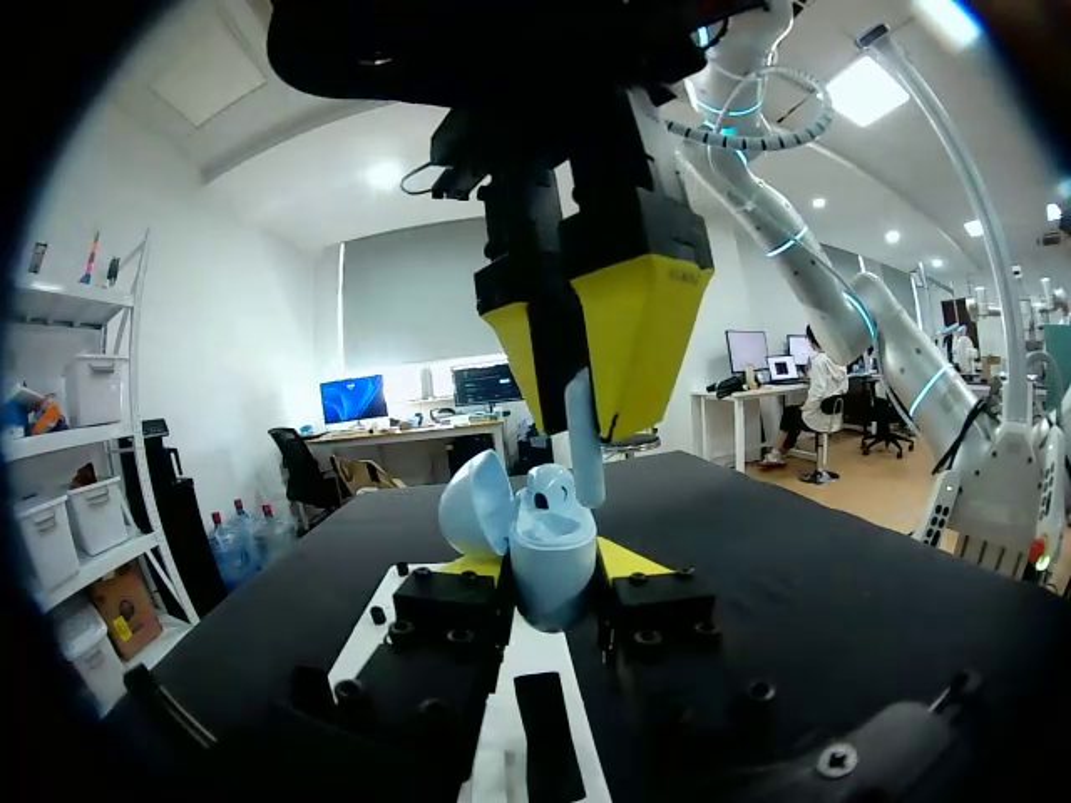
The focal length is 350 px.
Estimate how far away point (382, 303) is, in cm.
260.6
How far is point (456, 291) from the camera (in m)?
2.652
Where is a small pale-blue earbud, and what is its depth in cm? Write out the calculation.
Pixel: (583, 439)
Opposite edges: (575, 376), (593, 507)
Size in the image = sqrt((593 - 575)^2 + (507 - 376)^2) = 132 px
Real size ≈ 3.2 cm
Depth = focal length * real size / size in the image = 350 * 3.2 / 132 = 8.5 cm
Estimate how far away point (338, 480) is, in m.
1.464
